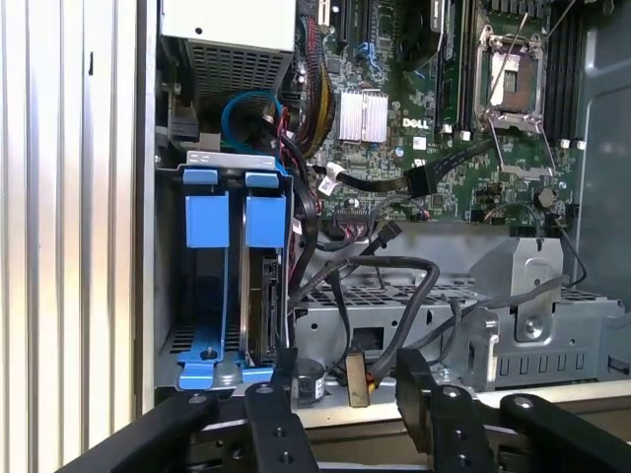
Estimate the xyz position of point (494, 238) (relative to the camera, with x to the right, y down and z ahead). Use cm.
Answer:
(18.7, -0.2, 40.7)

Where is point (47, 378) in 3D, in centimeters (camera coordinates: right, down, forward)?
(-22.6, 11.7, 32.5)

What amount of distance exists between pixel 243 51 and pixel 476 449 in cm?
18.7

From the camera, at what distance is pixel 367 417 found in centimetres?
21.0

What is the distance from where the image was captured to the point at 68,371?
12.93 inches

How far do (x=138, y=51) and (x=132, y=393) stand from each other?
0.290 metres

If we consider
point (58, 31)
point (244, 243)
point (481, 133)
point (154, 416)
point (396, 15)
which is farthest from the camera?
point (481, 133)

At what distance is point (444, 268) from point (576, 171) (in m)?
0.180

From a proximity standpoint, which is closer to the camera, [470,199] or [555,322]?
[555,322]

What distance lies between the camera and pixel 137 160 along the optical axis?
176 mm

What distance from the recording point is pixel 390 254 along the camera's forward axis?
383 millimetres

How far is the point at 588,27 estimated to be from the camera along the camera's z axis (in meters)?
0.398

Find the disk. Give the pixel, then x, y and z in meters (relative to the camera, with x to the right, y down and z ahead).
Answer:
(264, 297), at (-0.028, 0.030, 0.211)

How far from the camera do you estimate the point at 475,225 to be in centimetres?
39.9

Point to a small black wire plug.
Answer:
[357, 378]

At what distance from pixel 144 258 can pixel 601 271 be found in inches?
16.64

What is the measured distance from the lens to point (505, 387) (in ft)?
1.026

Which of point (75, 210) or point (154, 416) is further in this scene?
point (75, 210)

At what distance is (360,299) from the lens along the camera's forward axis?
1.012 feet
